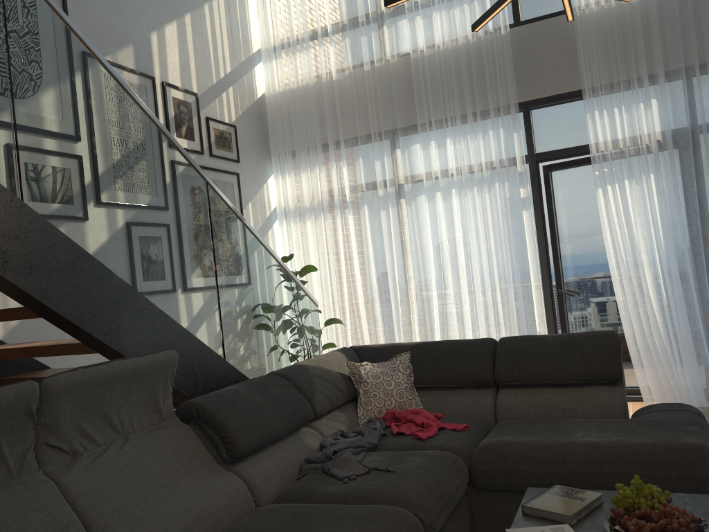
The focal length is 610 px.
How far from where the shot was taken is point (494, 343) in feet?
11.5

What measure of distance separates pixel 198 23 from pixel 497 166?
2738 millimetres

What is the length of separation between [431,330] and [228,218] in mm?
2594

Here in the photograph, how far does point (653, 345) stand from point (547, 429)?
1940 millimetres

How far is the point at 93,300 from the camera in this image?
231 cm

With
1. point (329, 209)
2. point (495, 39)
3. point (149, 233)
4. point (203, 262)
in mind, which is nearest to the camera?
point (149, 233)

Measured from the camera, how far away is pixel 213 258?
307cm

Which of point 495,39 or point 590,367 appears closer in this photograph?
point 590,367

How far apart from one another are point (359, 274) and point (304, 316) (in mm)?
1674

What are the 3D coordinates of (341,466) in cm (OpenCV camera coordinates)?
(-5, 82, 251)

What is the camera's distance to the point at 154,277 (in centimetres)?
268

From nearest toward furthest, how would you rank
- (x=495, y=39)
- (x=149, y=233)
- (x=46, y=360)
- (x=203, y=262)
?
1. (x=149, y=233)
2. (x=203, y=262)
3. (x=46, y=360)
4. (x=495, y=39)

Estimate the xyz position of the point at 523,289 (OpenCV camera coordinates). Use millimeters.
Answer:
(1345, 184, 4877)

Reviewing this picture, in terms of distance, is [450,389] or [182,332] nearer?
[182,332]

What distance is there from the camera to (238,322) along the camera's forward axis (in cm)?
321

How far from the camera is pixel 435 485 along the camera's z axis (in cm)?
231

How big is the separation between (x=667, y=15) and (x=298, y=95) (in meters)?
3.04

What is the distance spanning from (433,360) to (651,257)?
2021mm

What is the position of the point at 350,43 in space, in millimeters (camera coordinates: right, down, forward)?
(-34, -1960, 5423)

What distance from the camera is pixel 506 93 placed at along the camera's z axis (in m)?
5.03

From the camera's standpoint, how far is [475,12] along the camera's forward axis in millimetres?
5106

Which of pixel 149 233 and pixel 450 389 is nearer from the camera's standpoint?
pixel 149 233

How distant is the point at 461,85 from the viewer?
204 inches
